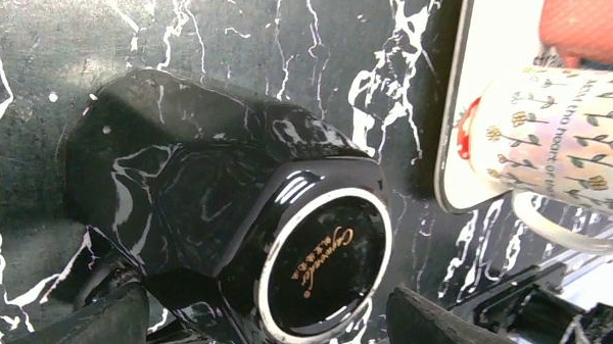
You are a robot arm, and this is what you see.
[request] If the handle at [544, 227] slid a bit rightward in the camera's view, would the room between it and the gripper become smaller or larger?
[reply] larger
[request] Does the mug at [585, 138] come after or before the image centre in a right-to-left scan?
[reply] before
